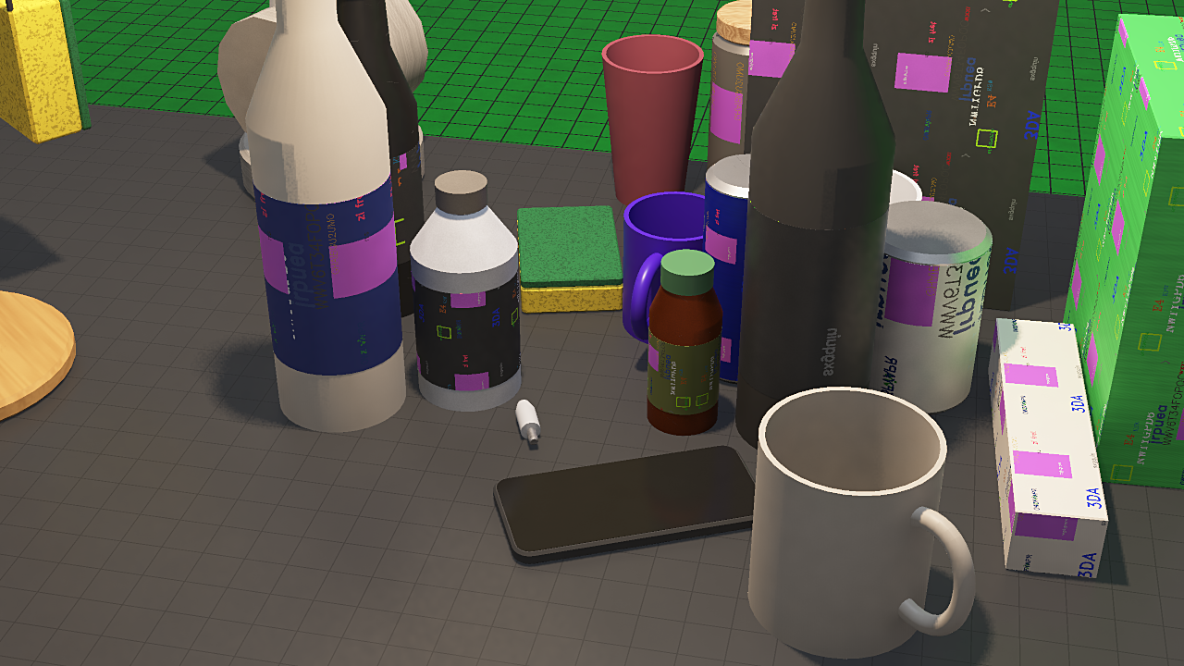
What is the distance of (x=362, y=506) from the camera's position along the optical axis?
0.894 metres

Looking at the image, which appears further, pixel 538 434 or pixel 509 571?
pixel 538 434

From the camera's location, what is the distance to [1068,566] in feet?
2.761

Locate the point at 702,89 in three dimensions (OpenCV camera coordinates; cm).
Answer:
(21.7, -47.8, 319.2)

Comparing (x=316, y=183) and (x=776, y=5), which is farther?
(x=776, y=5)

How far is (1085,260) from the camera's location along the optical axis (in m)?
0.988

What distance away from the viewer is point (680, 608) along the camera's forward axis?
2.703 ft

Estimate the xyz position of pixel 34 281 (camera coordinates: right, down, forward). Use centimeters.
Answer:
(-37.7, -3.5, 110.3)

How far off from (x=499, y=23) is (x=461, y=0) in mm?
166

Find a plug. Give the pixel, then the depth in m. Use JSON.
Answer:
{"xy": [527, 421], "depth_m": 0.943}

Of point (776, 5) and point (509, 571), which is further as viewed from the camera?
point (776, 5)

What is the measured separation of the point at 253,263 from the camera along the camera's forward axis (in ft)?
3.689

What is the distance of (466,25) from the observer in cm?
347.9

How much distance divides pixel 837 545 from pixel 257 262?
526 mm

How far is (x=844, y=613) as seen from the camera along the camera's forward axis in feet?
2.551

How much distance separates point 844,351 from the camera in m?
0.893

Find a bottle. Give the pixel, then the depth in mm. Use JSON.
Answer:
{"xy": [465, 300], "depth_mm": 931}

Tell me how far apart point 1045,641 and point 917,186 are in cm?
31.9

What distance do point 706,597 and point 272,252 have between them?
0.304 m
